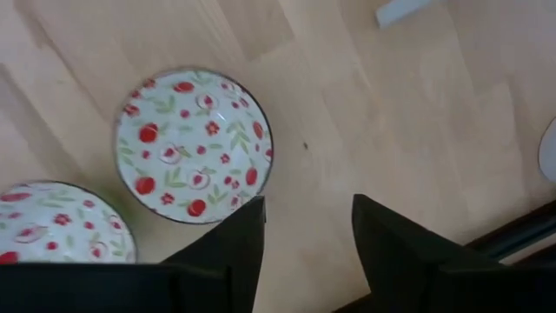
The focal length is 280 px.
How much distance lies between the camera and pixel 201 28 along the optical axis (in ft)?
0.803

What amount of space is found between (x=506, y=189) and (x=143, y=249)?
1.300 ft

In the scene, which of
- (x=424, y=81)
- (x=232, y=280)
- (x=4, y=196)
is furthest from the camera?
(x=424, y=81)

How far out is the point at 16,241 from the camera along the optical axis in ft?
0.737

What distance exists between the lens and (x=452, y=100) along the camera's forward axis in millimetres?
285

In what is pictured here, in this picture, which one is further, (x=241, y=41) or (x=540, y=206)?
(x=540, y=206)

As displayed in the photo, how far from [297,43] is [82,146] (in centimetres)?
21.8

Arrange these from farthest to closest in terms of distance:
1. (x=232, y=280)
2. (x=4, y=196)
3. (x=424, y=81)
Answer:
1. (x=424, y=81)
2. (x=4, y=196)
3. (x=232, y=280)

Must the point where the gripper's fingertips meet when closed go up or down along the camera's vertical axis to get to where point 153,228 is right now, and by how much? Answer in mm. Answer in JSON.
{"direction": "down", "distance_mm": 51}

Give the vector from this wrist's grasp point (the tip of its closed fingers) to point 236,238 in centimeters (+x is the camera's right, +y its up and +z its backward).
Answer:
(-2.1, -0.1, 4.0)

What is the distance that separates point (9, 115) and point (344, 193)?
1.035ft

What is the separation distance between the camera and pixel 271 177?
0.281 m

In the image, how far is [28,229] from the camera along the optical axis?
226 millimetres

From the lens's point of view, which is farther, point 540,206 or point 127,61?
point 540,206

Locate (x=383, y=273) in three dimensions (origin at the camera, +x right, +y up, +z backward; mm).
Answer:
(30, -33, -79)

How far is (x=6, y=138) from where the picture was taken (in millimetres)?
246

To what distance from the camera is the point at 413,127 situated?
285mm

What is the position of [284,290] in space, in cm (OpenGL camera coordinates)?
(0.7, -14.6, -30.8)

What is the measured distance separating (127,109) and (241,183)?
0.339 feet

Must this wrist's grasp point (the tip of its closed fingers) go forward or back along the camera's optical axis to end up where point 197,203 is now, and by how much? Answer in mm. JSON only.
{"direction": "forward", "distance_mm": 129}

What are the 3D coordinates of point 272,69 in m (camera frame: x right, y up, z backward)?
(-0.006, 0.081, -0.260)

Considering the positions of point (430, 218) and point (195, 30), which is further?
point (430, 218)

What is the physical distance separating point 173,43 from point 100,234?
0.175 m

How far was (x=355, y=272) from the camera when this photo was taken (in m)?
0.312

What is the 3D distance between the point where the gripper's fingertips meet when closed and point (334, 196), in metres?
0.190

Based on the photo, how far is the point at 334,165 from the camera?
28.5 cm
